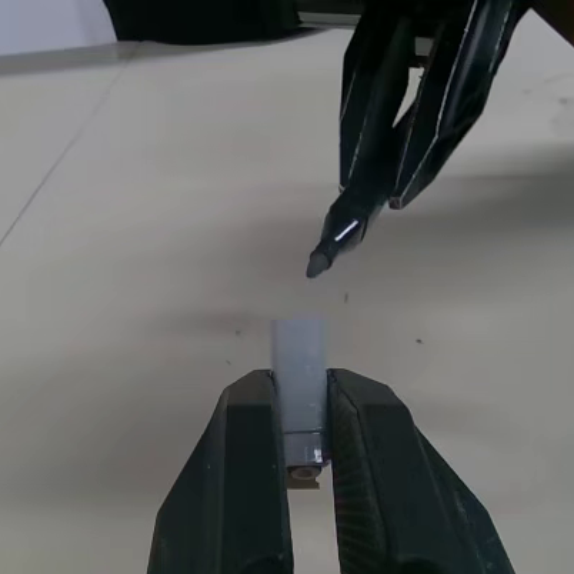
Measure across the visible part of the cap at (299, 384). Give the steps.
True size ≈ 2.5 cm
Opposite edges: (296, 319), (304, 465)
Size in pixels = √((304 - 296)² + (465 - 319)²) = 146 px
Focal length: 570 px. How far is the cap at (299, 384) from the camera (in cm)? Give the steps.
Depth = focal length · true size / size in pixels = 570 · 2.5 / 146 = 9.8 cm
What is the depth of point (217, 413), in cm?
8.1
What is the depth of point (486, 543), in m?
0.063
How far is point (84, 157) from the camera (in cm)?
39.4
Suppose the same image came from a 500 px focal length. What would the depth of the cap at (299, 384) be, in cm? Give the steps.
Depth = focal length · true size / size in pixels = 500 · 2.5 / 146 = 8.6 cm
